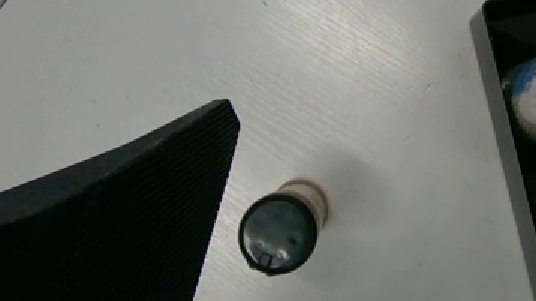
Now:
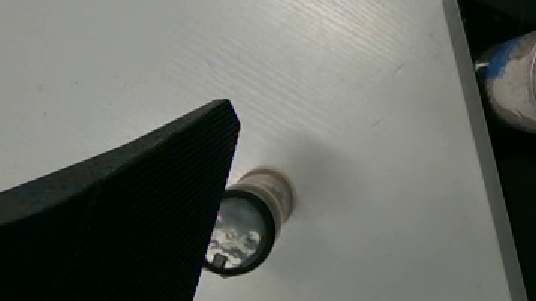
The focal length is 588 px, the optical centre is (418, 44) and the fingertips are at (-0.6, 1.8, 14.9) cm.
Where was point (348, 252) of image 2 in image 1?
[379, 260]
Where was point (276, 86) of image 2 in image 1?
[312, 101]
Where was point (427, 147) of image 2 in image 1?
[455, 160]
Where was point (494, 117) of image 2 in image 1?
[520, 131]
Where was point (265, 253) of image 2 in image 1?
[307, 254]
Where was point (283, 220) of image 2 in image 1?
[321, 226]
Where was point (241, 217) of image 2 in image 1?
[285, 219]
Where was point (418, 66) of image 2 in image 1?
[446, 84]
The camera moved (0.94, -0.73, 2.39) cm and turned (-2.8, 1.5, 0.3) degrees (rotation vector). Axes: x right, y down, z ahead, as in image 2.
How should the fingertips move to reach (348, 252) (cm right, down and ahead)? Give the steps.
In image 1: (379, 260)
Lens distortion: small
Corrected for the turn = (379, 260) rotated by (2.8, -1.5, -0.3) degrees = (365, 229)
Shift in y = 229 − 252 = -23 px
Pixels from centre = 229 − 44 = 185 px
Depth = (focal length × move down − pixels from centre × move ahead) ÷ shift = (588 × (-0.73) − 185 × 2.39) ÷ (-23) = (-429.24 − 442.15) ÷ (-23) = -871.39 ÷ (-23) = 37.9 cm
Right of the camera = (x − centre x) × depth ÷ focal length = (348 − 418) × 37.9 ÷ 588 = -4.5 cm
Down from the camera = (y − centre y) × depth ÷ focal length = (252 − 44) × 37.9 ÷ 588 = 13.4 cm
From the fingertips = (right, down, depth) − fingertips = (-4.5, 13.4, 37.9) − (-0.6, 1.8, 14.9) = (-3.9, 11.6, 23.0) cm
Between the fingers? no
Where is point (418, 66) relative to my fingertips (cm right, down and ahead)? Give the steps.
In image 1: (446, 84)
Lens distortion: small
Corrected for the turn = (446, 84) rotated by (2.8, -1.5, -0.3) degrees = (431, 55)
Shift in x = 431 − 418 = 13 px
Pixels from centre = 431 − 418 = 13 px
Depth = (focal length × move right − pixels from centre × move ahead) ÷ shift = (588 × 0.94 − 13 × 2.39) ÷ 13 = (552.72 − 31.07) ÷ 13 = 521.65 ÷ 13 = 40.1 cm
Right of the camera = (x − centre x) × depth ÷ focal length = (418 − 418) × 40.1 ÷ 588 = 0.0 cm
Down from the camera = (y − centre y) × depth ÷ focal length = (66 − 44) × 40.1 ÷ 588 = 1.5 cm
From the fingertips = (right, down, depth) − fingertips = (0.0, 1.5, 40.1) − (-0.6, 1.8, 14.9) = (0.6, -0.3, 25.2) cm
Between the fingers? no
